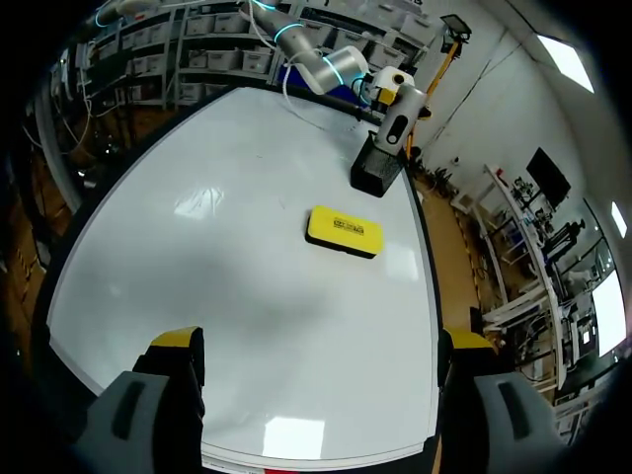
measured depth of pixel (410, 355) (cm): 23.4
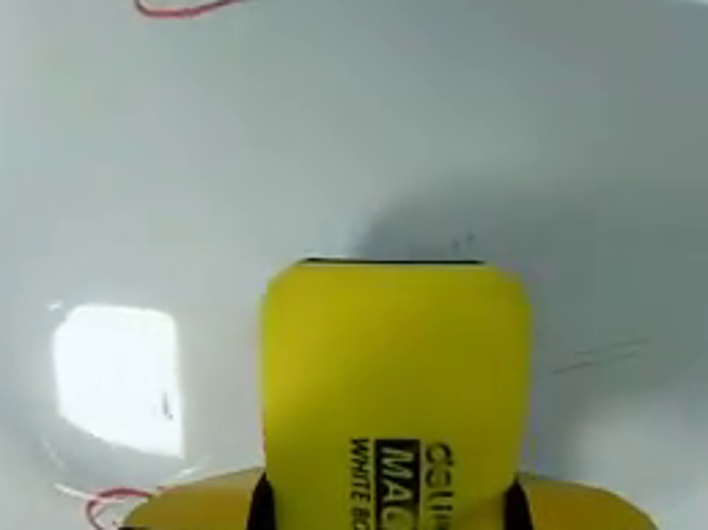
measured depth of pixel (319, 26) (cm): 14.7
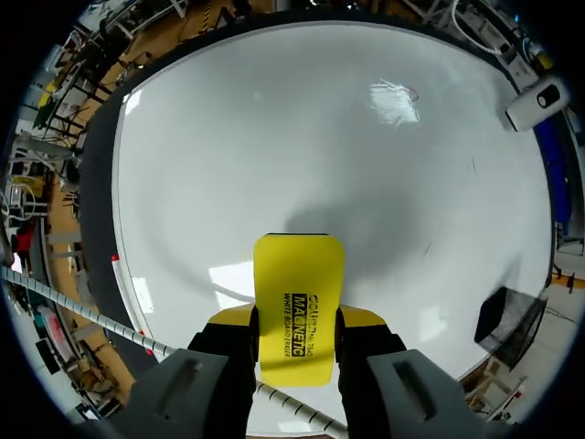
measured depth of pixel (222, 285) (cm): 16.0
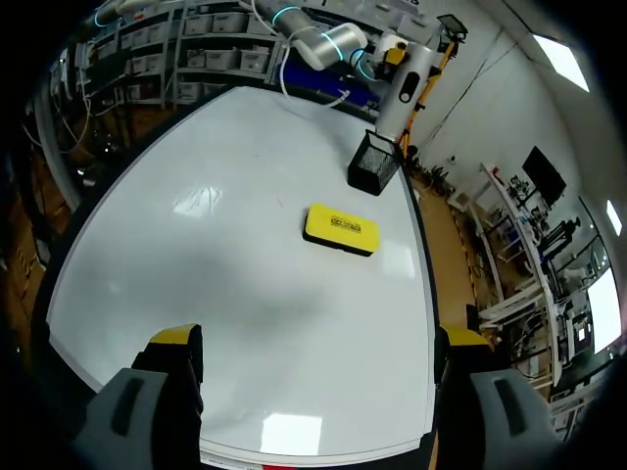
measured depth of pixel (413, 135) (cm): 218.9
